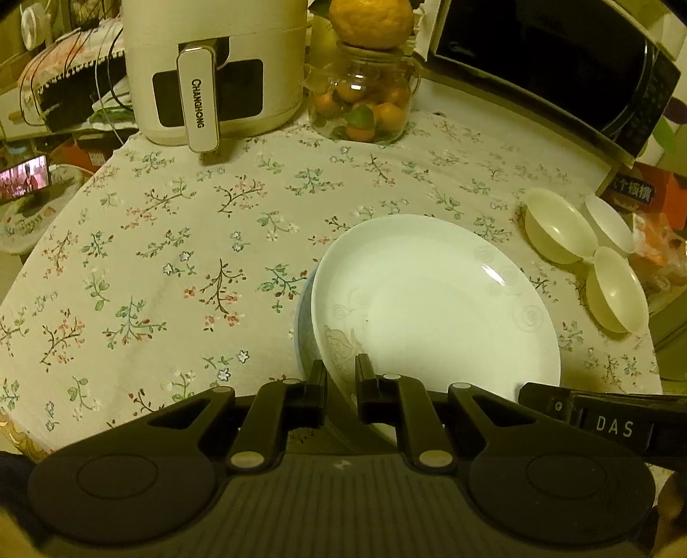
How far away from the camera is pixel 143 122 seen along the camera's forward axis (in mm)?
308

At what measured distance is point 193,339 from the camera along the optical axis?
0.706ft

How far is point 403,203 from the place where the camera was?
32.6 cm

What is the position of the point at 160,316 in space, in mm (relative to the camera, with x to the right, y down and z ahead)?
(-140, 20, 220)

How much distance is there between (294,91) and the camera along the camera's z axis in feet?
1.143

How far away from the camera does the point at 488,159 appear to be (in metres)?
0.433

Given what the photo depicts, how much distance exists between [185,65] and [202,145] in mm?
94

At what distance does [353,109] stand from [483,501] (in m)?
0.411

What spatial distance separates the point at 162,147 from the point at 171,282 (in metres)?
0.218

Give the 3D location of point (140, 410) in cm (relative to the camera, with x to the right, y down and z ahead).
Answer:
(-13.9, 8.3, 17.9)

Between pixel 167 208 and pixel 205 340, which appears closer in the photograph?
pixel 205 340

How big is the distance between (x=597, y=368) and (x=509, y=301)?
16.7 cm

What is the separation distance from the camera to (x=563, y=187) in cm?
45.1

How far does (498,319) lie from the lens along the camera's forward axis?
0.214 m

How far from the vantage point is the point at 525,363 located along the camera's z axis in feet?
0.628

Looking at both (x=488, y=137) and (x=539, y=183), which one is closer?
(x=539, y=183)

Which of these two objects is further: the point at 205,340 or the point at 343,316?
the point at 205,340
